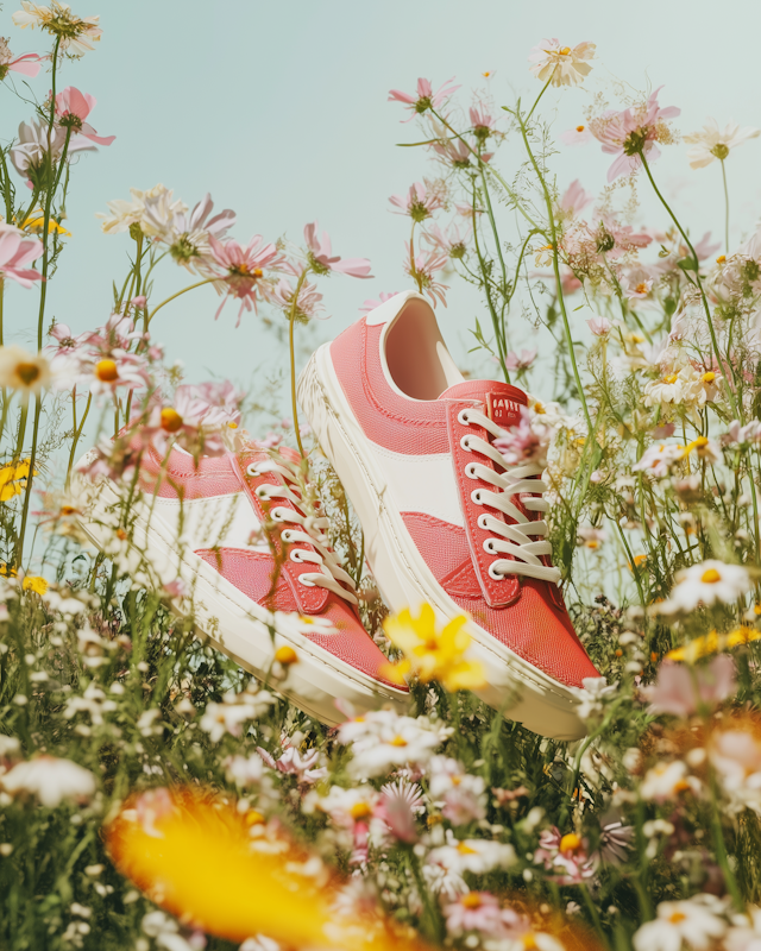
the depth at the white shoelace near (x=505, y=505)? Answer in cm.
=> 56
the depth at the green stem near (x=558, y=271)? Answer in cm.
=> 61
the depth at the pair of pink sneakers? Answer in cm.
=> 58
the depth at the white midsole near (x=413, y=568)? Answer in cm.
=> 56
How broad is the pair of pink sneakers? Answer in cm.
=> 26
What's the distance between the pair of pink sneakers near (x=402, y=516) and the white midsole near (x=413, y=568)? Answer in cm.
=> 4
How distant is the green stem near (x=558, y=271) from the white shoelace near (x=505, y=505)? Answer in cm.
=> 17
